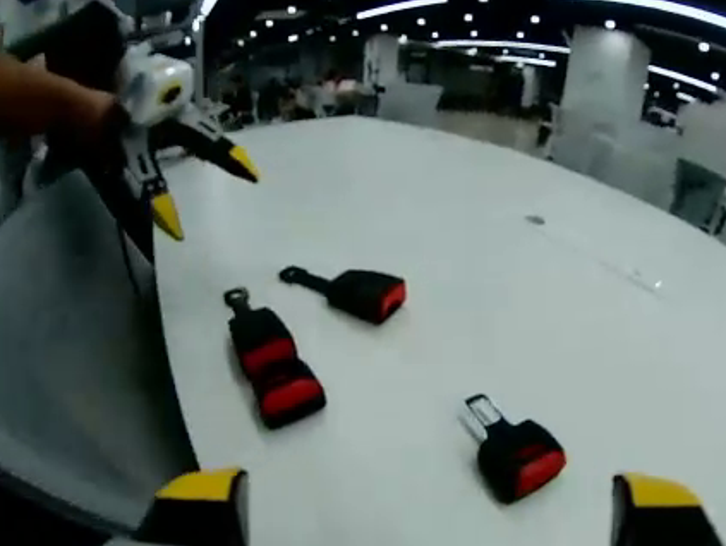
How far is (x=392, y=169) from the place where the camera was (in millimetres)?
891

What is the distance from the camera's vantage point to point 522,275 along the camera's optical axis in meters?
0.44

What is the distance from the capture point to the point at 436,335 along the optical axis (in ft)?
1.12

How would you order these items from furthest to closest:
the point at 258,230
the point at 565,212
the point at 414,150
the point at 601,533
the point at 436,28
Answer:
the point at 436,28
the point at 414,150
the point at 565,212
the point at 258,230
the point at 601,533

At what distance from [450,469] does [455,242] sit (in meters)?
0.36

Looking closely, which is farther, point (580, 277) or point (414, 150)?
point (414, 150)

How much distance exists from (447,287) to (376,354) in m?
0.14

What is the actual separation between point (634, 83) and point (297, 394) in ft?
17.33

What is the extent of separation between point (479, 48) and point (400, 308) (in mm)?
5729

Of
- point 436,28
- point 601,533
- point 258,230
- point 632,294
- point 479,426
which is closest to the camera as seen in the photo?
point 601,533

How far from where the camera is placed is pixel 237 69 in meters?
4.86

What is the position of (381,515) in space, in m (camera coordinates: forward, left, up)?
(0.189, -0.008, -0.150)

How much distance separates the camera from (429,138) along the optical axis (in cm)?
136.4

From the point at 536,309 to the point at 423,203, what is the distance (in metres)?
0.35

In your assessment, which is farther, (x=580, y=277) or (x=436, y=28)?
(x=436, y=28)

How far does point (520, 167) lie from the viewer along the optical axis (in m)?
1.02

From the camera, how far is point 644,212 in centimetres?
77.3

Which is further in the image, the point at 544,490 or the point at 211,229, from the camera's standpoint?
the point at 211,229

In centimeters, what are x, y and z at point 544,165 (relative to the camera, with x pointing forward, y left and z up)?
(108.7, -59.9, 38.3)

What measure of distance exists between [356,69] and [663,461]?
6169 mm

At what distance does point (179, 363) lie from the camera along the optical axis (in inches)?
12.17

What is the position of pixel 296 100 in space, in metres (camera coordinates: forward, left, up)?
(4.792, 1.018, 2.501)

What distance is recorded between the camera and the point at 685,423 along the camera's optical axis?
8.56 inches
